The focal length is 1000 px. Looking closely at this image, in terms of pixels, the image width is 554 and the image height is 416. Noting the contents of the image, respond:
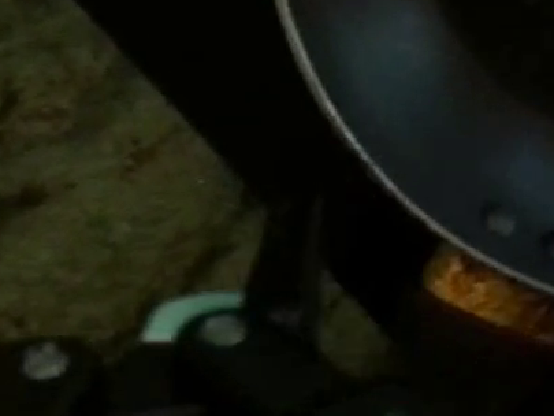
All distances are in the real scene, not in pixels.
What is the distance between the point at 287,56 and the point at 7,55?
0.093 m

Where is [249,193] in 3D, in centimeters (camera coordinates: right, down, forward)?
(-0.9, -0.5, 34.6)

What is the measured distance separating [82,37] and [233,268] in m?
0.094

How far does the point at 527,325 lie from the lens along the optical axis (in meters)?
0.243

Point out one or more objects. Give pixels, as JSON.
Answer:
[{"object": "copper-coloured ring", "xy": [493, 297]}]

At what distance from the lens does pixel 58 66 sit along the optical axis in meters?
0.337

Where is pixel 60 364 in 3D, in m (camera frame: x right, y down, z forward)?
(-0.022, 0.016, 0.111)

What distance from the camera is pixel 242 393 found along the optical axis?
106 millimetres

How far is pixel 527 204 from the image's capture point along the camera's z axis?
247 millimetres

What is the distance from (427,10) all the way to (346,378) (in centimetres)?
16.0

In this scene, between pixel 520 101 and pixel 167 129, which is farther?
pixel 167 129

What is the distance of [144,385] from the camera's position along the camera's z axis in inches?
4.62

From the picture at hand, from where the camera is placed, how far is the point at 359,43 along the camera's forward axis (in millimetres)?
233

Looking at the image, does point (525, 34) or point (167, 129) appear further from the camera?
point (167, 129)

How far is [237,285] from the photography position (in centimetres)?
36.2

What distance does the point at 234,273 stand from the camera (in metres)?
0.360

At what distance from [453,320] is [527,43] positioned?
0.073m
